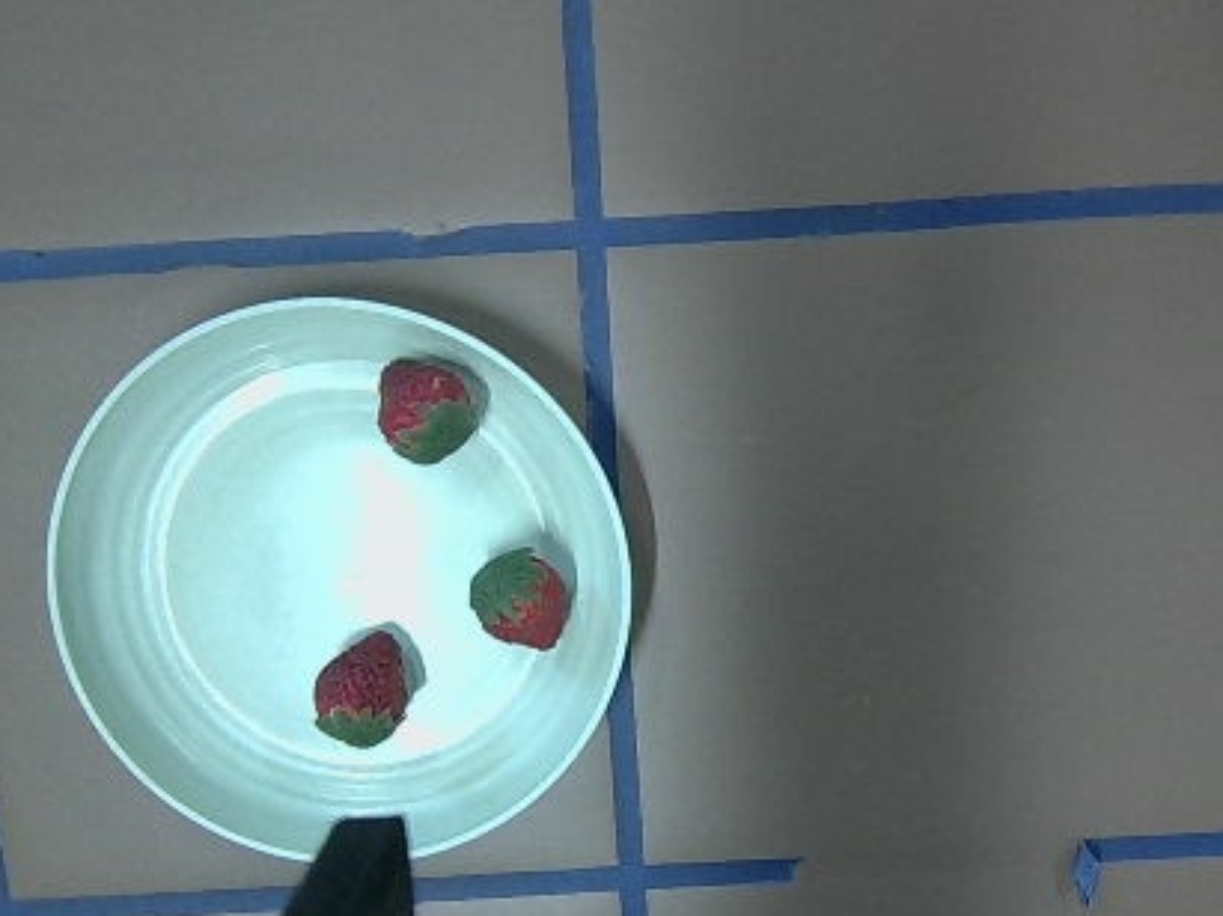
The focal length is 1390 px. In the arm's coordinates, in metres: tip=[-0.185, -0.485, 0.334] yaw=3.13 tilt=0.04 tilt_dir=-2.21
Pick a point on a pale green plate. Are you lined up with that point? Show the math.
Pale green plate: at (242, 527)
Where the gripper would land: (757, 463)
Gap right in the image ≈ -0.178 m
Gap up in the image ≈ -0.017 m
Image right, in the arm's axes = (cos(yaw), sin(yaw)) = (cos(3.13), sin(3.13)) = (-1.000, 0.012)
Image up, in the arm's axes = (-sin(yaw), cos(yaw)) = (-0.012, -1.000)
Move = gap right × image right + gap up × image up = -0.178 × (-1.000, 0.012) + (-0.017) × (-0.012, -1.000) = (0.178, 0.015) m
Goal = tip + move = (-0.185, -0.485) + (0.178, 0.015) = (-0.007, -0.470) m
Length of the move = √(0.178² + 0.015²) = 0.179 m
Lined up (within 0.02 m)? 0.179 ≥ 0.02, so no
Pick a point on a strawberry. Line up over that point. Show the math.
Strawberry: at (519, 596)
Where the gripper would land: (757, 463)
Gap right in the image ≈ -0.080 m
Gap up in the image ≈ -0.038 m
Image right, in the arm's axes = (cos(yaw), sin(yaw)) = (cos(3.13), sin(3.13)) = (-1.000, 0.012)
Image up, in the arm's axes = (-sin(yaw), cos(yaw)) = (-0.012, -1.000)
Move = gap right × image right + gap up × image up = -0.080 × (-1.000, 0.012) + (-0.038) × (-0.012, -1.000) = (0.080, 0.037) m
Goal = tip + move = (-0.185, -0.485) + (0.080, 0.037) = (-0.105, -0.448) m
Length of the move = √(0.080² + 0.037²) = 0.088 m
Lined up to begin with (within 0.02 m)? 0.088 ≥ 0.02, so no
